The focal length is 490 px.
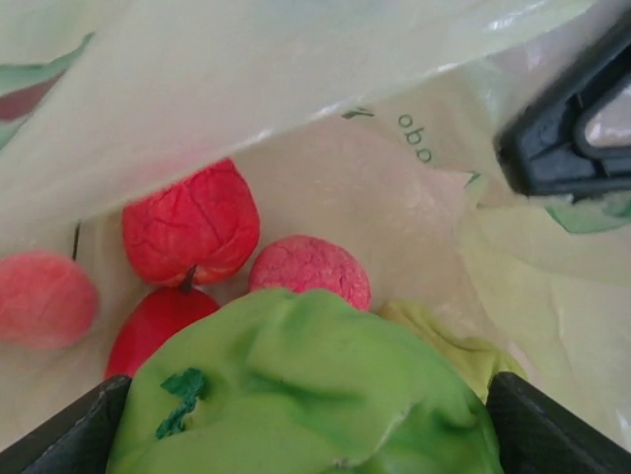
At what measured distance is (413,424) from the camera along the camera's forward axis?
0.074 metres

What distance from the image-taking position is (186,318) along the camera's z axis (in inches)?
7.77

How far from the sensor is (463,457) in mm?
76

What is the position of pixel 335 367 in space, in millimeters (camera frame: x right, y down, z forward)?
(3, 20, 74)

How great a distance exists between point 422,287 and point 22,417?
0.674 feet

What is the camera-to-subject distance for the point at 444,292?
287mm

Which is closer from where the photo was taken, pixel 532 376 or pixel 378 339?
pixel 378 339

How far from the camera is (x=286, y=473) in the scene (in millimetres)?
65

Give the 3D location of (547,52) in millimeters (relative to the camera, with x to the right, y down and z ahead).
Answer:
(46, -37, 97)

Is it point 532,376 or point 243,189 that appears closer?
point 243,189

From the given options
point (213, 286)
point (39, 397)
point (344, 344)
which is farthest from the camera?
point (213, 286)

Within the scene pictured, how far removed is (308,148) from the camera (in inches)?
11.35

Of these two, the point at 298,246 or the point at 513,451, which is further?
the point at 298,246

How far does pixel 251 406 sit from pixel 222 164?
0.149 m

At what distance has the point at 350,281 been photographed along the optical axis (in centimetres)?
20.9

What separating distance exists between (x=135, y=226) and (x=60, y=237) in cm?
5.0

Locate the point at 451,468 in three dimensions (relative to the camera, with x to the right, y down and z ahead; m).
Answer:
(0.021, 0.035, 0.074)

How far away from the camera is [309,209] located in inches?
10.75

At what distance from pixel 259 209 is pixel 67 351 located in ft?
0.377

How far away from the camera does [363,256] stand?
275 millimetres

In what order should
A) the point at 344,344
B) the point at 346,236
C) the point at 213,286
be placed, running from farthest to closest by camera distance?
1. the point at 346,236
2. the point at 213,286
3. the point at 344,344

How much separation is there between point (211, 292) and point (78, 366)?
0.064 meters

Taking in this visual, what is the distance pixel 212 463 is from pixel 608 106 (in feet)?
0.319
